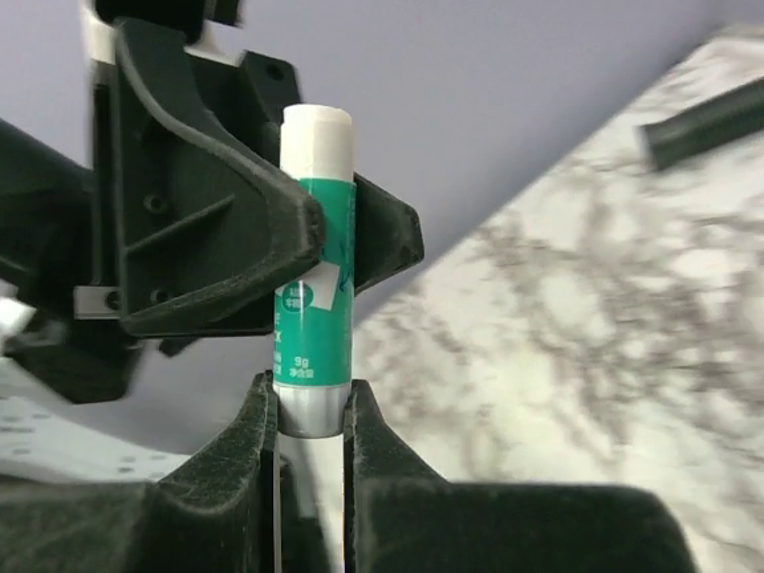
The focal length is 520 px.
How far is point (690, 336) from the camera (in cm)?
43.7
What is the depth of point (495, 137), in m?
0.703
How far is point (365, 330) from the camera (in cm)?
70.7
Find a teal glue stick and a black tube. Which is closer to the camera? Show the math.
Teal glue stick: pixel (311, 370), depth ≈ 11.8 cm
Black tube: pixel (730, 116), depth ≈ 50.9 cm
Comparison: 11.8 < 50.9
Closer: teal glue stick
